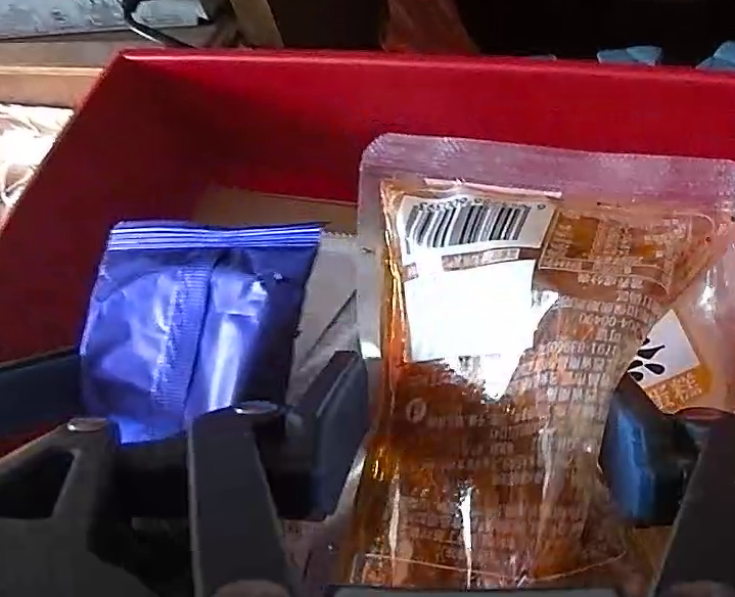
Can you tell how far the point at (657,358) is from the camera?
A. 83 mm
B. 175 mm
B
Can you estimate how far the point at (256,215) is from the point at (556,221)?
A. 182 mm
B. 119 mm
A
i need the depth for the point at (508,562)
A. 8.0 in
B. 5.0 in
B
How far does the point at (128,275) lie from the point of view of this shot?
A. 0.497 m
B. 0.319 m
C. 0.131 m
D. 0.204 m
D
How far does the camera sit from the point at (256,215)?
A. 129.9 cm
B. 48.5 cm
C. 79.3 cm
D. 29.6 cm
D
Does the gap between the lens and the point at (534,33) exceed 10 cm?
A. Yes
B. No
A
